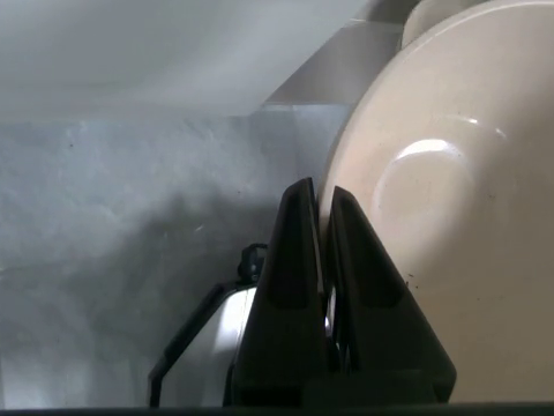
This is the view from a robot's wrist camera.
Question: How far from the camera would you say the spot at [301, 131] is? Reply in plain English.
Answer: That's 79.5cm.

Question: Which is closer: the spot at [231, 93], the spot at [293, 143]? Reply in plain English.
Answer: The spot at [231, 93], by the look of it.

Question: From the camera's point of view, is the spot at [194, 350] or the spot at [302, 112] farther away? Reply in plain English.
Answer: The spot at [302, 112] sits farther back.

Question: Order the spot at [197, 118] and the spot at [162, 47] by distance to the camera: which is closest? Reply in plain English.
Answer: The closer one is the spot at [162, 47].

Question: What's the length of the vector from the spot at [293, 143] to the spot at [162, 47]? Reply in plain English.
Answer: Best guess: 50.2cm.

